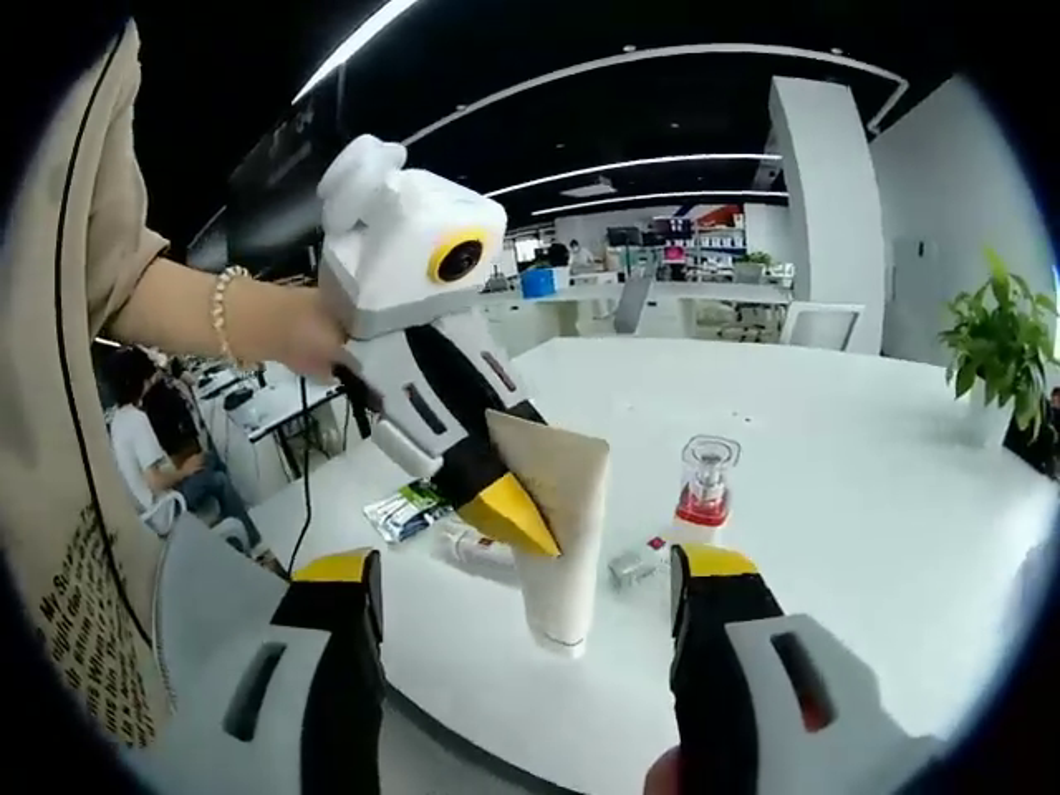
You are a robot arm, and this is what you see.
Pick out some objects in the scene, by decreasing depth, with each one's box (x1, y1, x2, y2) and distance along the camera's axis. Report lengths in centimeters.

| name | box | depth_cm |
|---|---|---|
| blue box | [520, 268, 556, 298] | 284.2 |
| white tube | [436, 517, 518, 586] | 34.5 |
| clear red plastic bottle | [674, 436, 740, 542] | 20.1 |

